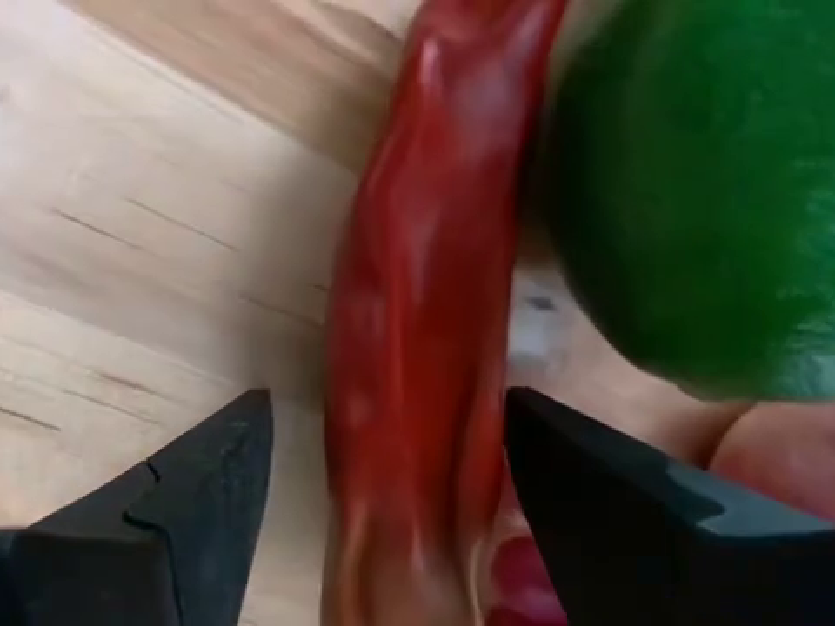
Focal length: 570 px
- fingertip-to-pepper at <418, 319> distance: 25 millimeters
